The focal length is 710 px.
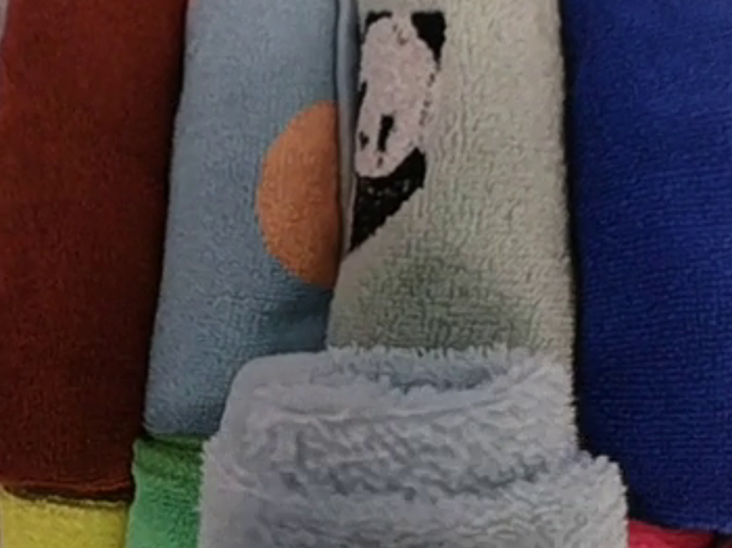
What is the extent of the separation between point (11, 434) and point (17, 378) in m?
0.014

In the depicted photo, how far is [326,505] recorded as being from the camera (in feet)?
0.251

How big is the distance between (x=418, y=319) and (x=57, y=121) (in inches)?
3.93

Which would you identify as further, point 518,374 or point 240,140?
point 240,140

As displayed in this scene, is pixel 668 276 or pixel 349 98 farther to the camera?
pixel 349 98

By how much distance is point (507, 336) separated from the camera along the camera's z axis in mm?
121

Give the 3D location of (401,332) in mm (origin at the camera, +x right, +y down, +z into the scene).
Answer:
(6, 10, 126)

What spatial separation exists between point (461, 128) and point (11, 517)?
0.495 feet

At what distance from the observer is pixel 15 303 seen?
0.151m

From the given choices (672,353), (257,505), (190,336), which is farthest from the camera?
(190,336)

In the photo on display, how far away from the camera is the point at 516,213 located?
12.4cm

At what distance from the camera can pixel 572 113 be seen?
0.427 ft

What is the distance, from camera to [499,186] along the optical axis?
4.88 inches

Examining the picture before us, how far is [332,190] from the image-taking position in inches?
6.04

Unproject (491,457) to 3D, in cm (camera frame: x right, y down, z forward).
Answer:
(1.4, 2.1, 7.9)

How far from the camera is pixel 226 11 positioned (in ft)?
0.520

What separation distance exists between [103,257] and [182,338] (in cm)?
2.7

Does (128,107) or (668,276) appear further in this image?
(128,107)

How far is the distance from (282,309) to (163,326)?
30 mm

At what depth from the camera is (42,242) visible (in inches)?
6.03

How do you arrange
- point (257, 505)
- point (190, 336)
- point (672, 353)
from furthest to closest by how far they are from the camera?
1. point (190, 336)
2. point (672, 353)
3. point (257, 505)

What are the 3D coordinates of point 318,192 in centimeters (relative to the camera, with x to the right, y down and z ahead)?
(-1.0, -1.8, 15.2)
